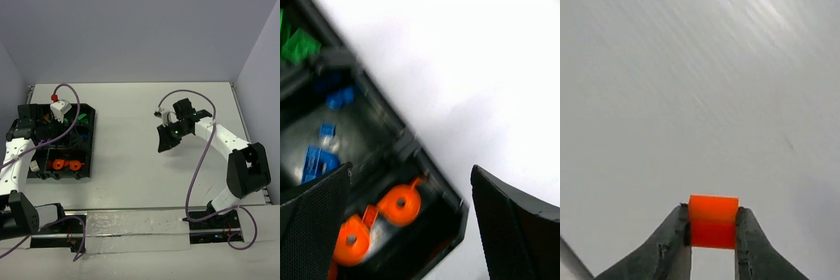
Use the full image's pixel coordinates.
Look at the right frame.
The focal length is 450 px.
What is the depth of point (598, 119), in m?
0.285
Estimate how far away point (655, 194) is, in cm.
28.4
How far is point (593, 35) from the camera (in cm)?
26.6
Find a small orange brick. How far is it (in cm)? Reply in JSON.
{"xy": [713, 221], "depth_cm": 13.8}
